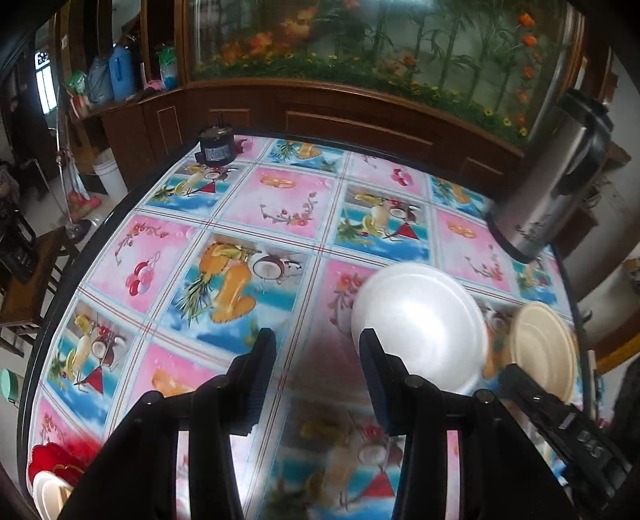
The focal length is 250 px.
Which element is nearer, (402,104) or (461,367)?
(461,367)

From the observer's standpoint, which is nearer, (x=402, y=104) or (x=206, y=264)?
(x=206, y=264)

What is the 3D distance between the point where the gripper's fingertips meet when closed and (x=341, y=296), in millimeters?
120

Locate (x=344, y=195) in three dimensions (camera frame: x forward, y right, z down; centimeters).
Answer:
(33.9, 3.9, -10.7)

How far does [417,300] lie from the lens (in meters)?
0.227

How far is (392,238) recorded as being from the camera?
11.88 inches

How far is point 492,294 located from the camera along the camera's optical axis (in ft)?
0.883

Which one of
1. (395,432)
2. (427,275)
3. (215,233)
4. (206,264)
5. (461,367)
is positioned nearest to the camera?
(395,432)

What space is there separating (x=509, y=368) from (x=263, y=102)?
3.958 ft

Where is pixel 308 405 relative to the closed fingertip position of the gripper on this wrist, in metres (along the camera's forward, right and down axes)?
(0.053, -0.007, 0.077)

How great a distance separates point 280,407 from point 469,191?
1.576 ft

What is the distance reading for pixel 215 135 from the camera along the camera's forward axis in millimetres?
326

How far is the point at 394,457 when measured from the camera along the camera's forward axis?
159mm

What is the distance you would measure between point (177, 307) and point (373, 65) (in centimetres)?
112.3

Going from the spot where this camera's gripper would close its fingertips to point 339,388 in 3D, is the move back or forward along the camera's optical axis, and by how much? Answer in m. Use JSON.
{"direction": "forward", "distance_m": 0.064}

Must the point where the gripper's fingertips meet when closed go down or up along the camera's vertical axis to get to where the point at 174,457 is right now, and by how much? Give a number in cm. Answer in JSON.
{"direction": "down", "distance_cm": 2.8}

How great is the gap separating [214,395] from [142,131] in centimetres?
144.7

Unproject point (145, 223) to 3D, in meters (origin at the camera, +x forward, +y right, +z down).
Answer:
(0.277, -0.239, -0.065)

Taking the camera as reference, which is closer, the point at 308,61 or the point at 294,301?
the point at 294,301

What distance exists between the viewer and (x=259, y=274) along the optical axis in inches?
9.94

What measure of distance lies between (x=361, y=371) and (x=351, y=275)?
10.3cm

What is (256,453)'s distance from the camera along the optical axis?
0.508 feet

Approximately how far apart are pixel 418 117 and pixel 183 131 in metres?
1.178

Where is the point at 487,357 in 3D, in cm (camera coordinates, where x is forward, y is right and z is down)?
(21.8, 19.3, 9.9)

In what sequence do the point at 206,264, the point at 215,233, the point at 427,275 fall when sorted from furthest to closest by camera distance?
the point at 215,233 → the point at 206,264 → the point at 427,275

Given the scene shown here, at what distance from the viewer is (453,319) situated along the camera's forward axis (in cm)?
21.1

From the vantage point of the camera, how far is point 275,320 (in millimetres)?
225
